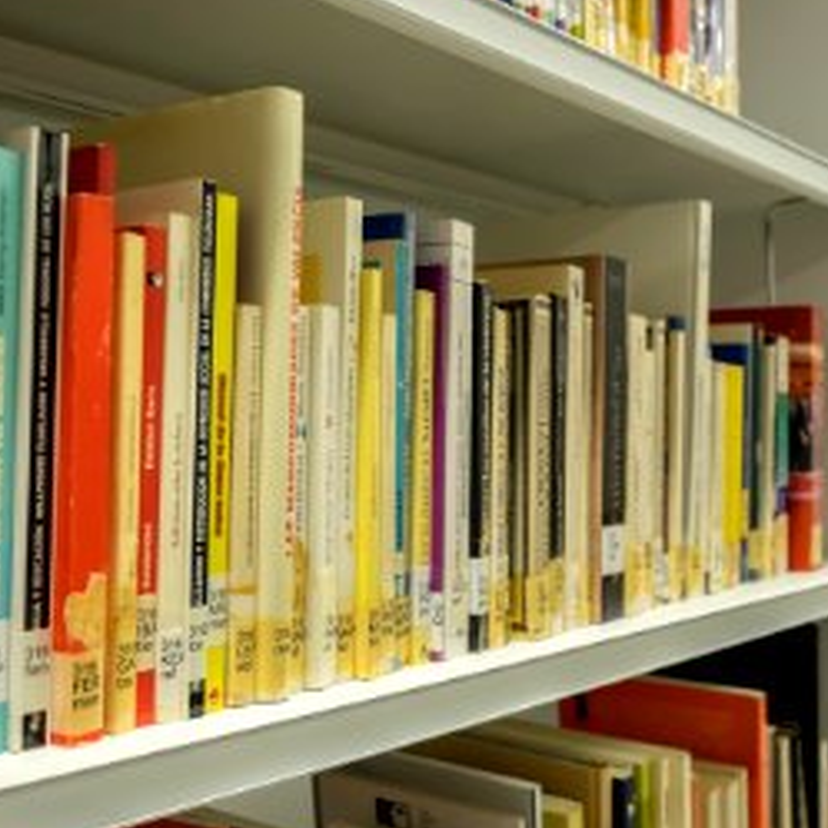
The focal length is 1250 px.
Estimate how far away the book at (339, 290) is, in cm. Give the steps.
Edge pixels: (342, 195), (336, 674)
Real size ≈ 28.3 cm
Apparent size = √((342 − 336)² + (674 − 195)²) = 479 px
Depth = focal length × real size ÷ apparent size = 1250 × 28.3 ÷ 479 = 73.9 cm
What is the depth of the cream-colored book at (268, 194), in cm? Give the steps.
Edge pixels: (92, 125), (280, 696)
Real size ≈ 33.1 cm
Apparent size = √((280 − 92)² + (696 − 125)²) = 601 px
Depth = focal length × real size ÷ apparent size = 1250 × 33.1 ÷ 601 = 68.8 cm
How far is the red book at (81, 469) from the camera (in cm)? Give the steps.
Edge pixels: (92, 192), (75, 744)
Real size ≈ 25.9 cm
Apparent size = √((92 − 75)² + (744 − 192)²) = 552 px
Depth = focal length × real size ÷ apparent size = 1250 × 25.9 ÷ 552 = 58.7 cm
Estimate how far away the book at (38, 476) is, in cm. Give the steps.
Edge pixels: (42, 129), (34, 746)
Real size ≈ 28.6 cm
Apparent size = √((42 − 34)² + (746 − 129)²) = 617 px
Depth = focal length × real size ÷ apparent size = 1250 × 28.6 ÷ 617 = 57.9 cm
